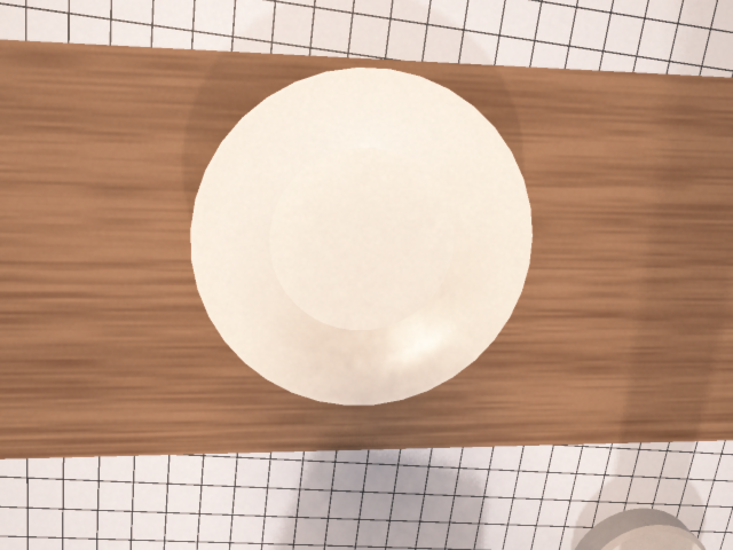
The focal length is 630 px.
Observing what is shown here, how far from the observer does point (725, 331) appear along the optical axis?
15.13 inches

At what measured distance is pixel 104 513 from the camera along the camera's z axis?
1.200 ft

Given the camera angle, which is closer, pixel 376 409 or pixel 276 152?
pixel 276 152

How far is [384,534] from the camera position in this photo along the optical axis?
0.392 metres

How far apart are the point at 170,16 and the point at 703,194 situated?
11.94 inches

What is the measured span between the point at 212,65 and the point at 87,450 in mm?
222

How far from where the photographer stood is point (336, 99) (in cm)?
30.9

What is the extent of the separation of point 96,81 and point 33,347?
144 millimetres

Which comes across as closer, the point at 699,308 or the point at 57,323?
the point at 57,323

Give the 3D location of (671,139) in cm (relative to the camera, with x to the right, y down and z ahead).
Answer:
(16.9, -7.5, 35.0)

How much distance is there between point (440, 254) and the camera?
34.6 cm

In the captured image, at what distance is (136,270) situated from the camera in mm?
333

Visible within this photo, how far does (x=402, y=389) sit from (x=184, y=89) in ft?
0.634

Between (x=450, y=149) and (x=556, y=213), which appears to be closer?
(x=450, y=149)

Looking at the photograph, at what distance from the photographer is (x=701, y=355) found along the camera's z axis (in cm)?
38.6

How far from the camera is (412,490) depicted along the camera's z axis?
1.267ft

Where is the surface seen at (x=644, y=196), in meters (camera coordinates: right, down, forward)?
(0.157, -0.044, 0.356)
